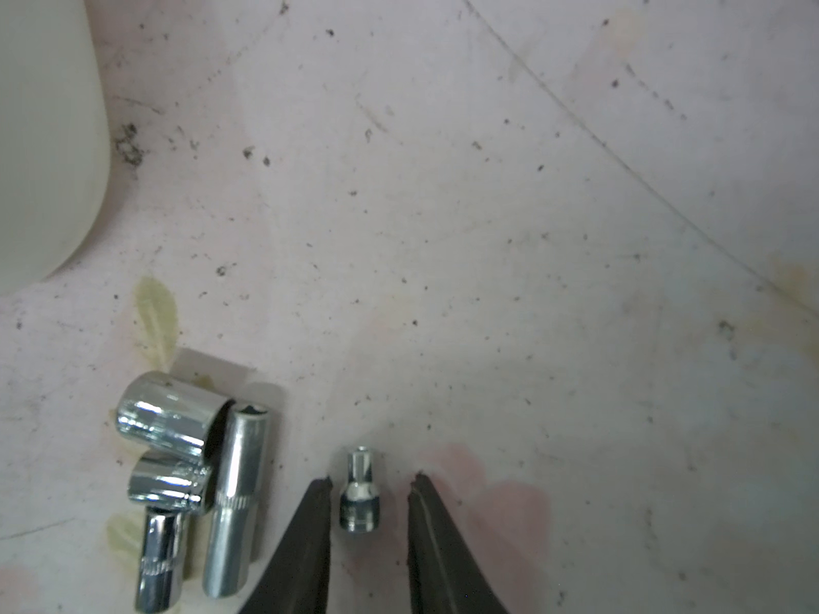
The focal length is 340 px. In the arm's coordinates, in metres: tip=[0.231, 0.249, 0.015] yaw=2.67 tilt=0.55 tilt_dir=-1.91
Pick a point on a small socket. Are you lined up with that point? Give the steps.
Small socket: at (359, 494)
Going straight down, the gripper lands at: (367, 496)
Offset right in the image ≈ -0.002 m
Offset up in the image ≈ 0.000 m
Image right, in the arm's axes = (cos(yaw), sin(yaw)) = (cos(2.67), sin(2.67)) = (-0.891, 0.454)
Image up, in the arm's axes = (-sin(yaw), cos(yaw)) = (-0.454, -0.891)
Move = offset right × image right + offset up × image up = -0.002 × (-0.891, 0.454) + 0.000 × (-0.454, -0.891) = (0.002, -0.001) m
New position = tip + move = (0.231, 0.249) + (0.002, -0.001) = (0.233, 0.248) m
Length of the move = √(0.002² + (-0.001)²) = 0.002 m
Lined up (within 0.02 m)? 0.002 < 0.02, so yes
